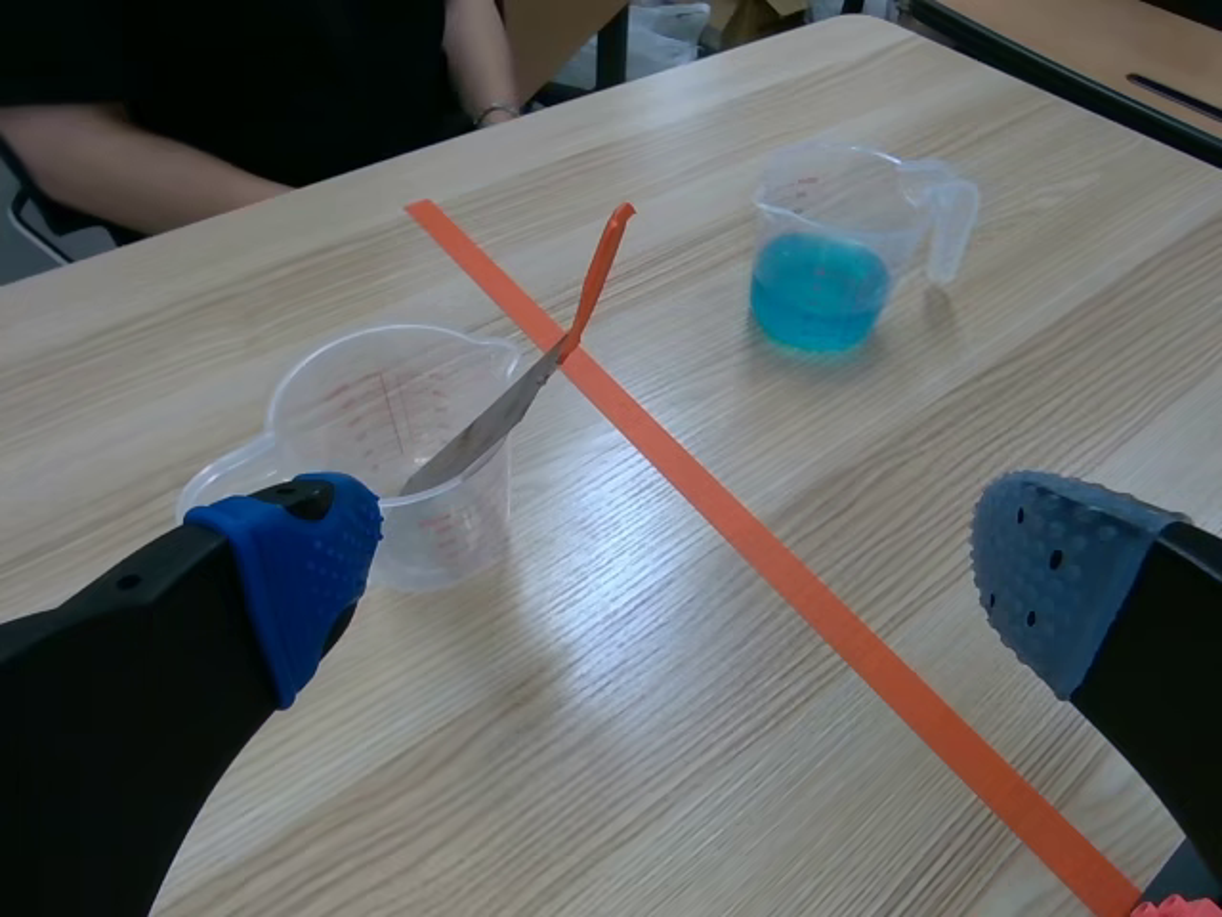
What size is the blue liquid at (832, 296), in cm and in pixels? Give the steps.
True size ≈ 7.2 cm
Edges: (753, 281), (882, 306)
Size in the image = sqrt((882 - 753)^2 + (306 - 281)^2) = 131 px
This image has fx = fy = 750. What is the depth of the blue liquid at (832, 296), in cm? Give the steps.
Depth = focal length * true size / size in the image = 750 * 7.2 / 131 = 41.2 cm
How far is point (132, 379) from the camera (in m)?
0.41
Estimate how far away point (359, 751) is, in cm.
28.8
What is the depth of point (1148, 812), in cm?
28.5
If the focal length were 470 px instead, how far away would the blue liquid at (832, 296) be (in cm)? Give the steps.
Depth = focal length * true size / size in the image = 470 * 7.2 / 131 = 25.8 cm
